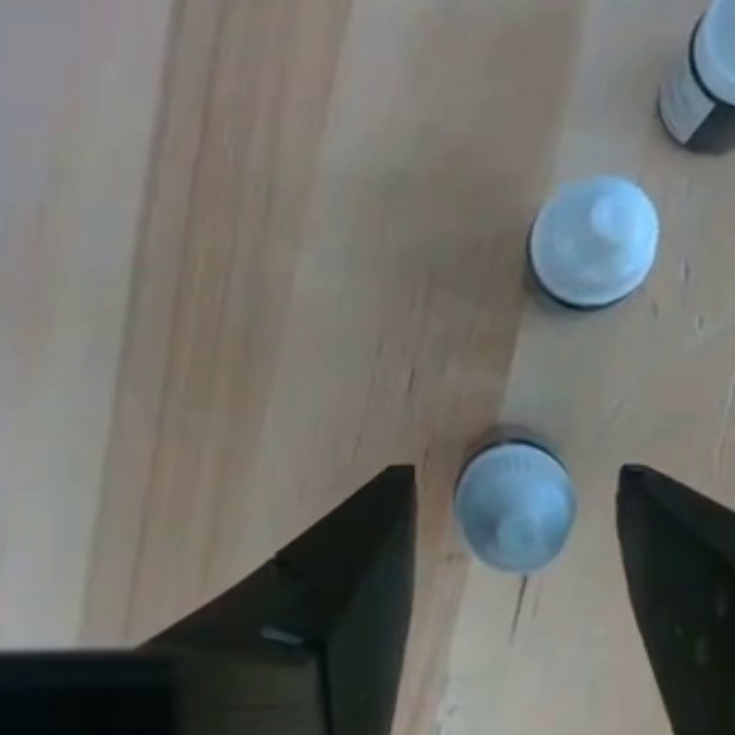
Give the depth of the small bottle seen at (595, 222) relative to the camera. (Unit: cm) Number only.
9.1

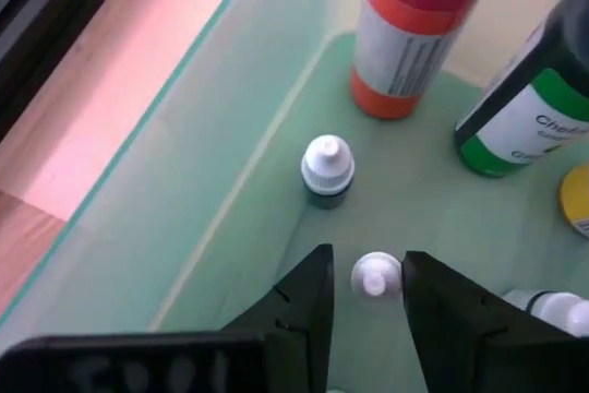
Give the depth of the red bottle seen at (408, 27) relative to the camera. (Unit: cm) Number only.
10.2

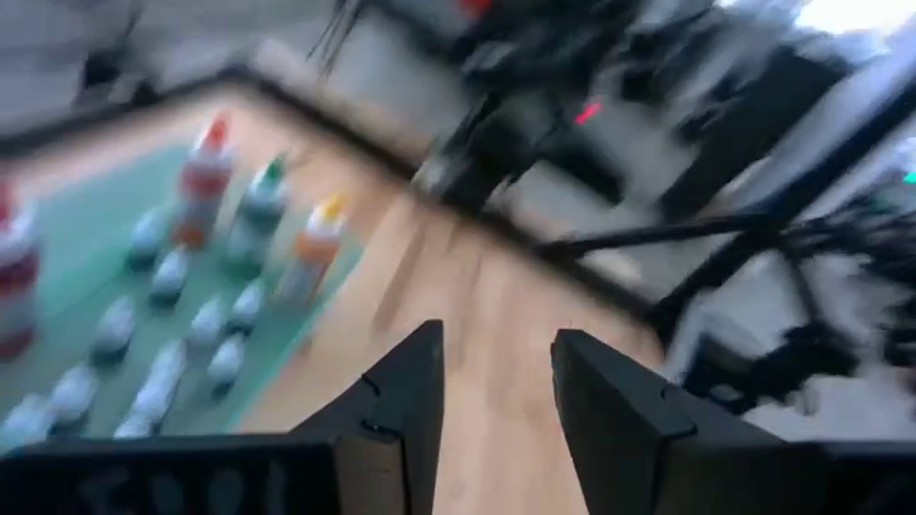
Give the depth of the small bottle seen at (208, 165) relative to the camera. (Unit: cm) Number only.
35.9

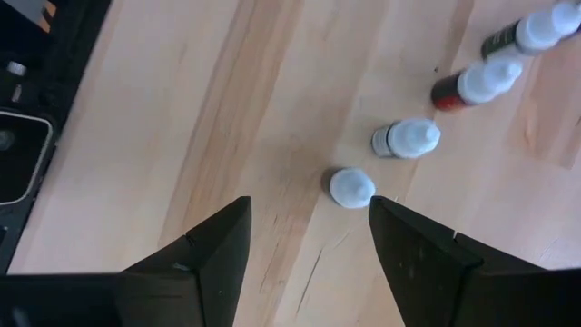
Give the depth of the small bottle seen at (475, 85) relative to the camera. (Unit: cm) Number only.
13.0

